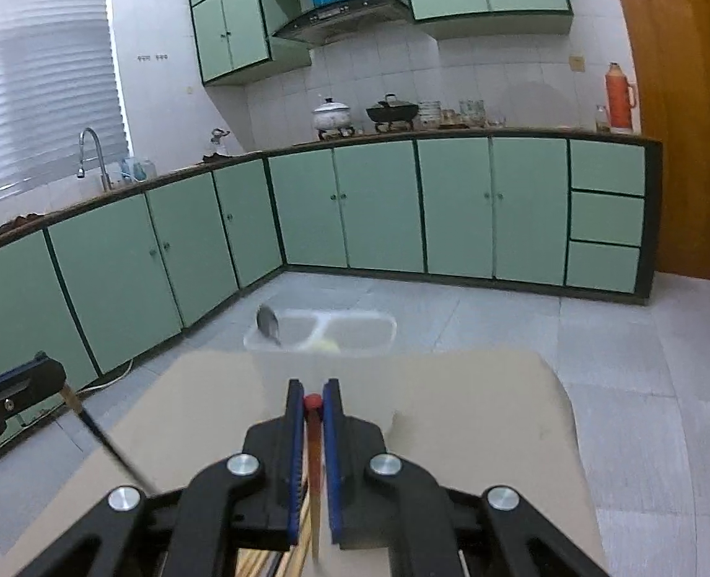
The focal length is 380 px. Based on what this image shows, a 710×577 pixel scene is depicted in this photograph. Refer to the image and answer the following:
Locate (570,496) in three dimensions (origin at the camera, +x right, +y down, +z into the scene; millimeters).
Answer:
(210, 191, 277)

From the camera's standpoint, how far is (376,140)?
1809 mm

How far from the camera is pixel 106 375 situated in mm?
1388

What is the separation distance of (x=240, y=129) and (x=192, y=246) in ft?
4.408

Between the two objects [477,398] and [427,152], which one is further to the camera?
[427,152]

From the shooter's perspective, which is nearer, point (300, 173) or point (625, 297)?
point (625, 297)

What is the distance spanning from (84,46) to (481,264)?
252.8 cm

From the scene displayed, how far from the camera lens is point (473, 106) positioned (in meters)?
1.608

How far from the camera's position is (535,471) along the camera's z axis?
1.038 ft

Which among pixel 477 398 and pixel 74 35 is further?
pixel 74 35

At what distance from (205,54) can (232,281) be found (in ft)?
5.320

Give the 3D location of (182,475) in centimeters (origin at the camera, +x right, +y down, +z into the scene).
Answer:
(-18.6, 20.8, 35.3)

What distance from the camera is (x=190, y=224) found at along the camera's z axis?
5.600ft

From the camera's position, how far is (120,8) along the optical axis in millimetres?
1546

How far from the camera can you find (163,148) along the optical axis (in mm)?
2062

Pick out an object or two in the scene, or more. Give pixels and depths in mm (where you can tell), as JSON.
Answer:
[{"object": "red-capped chopstick", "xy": [313, 489]}, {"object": "cardboard sheet", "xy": [466, 421], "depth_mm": 401}, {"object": "translucent two-compartment container", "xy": [373, 337]}, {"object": "spoon", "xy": [268, 323], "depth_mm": 410}]

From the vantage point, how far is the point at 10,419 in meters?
0.966

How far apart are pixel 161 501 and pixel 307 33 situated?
2.429m
